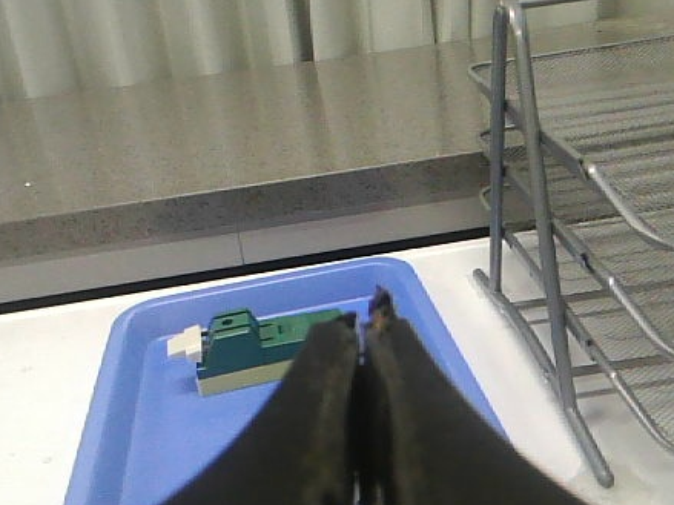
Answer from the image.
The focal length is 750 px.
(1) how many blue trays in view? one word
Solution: One
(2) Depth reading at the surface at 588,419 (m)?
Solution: That's 0.504 metres.
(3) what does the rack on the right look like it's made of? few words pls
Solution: grey metal tubing and wire mesh
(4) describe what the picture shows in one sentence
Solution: A dark, blurry gripper reaches over a blue tray holding a green and cream object on a white surface, with a grey mesh rack to the right and a speckled counter behind.
